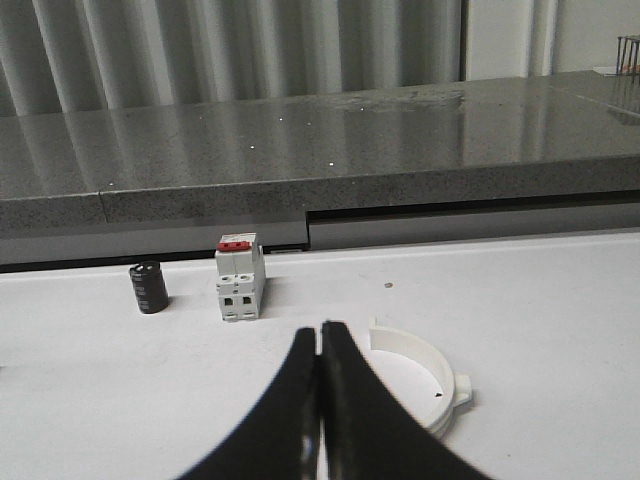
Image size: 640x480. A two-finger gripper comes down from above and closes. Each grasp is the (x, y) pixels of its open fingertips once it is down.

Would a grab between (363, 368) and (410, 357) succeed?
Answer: No

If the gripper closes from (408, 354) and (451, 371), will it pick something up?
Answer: No

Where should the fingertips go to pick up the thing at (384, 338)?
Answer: [[414, 371], [450, 361]]

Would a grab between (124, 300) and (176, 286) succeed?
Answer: Yes

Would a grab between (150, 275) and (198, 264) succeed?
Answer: No

